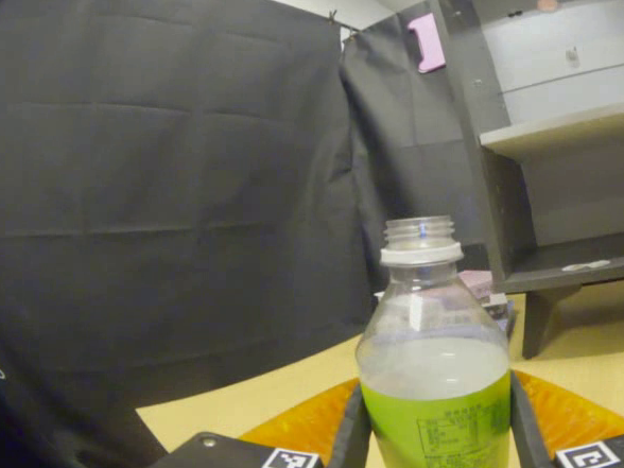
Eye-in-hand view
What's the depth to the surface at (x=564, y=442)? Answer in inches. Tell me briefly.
The z-distance from the camera to the surface at (x=564, y=442) is 2.6 inches.
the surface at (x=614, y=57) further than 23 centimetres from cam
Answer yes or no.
yes
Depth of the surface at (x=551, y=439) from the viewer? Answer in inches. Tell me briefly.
The surface at (x=551, y=439) lies at roughly 2.7 inches from the camera.
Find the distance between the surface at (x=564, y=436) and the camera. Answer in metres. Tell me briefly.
The range from the camera to the surface at (x=564, y=436) is 0.068 metres.
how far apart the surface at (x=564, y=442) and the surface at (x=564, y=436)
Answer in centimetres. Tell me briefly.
distance from the surface at (x=564, y=442) to the surface at (x=564, y=436) is roughly 0.3 centimetres
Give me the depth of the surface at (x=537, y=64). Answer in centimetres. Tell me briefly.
Looking through the camera, the surface at (x=537, y=64) is about 46.6 centimetres away.
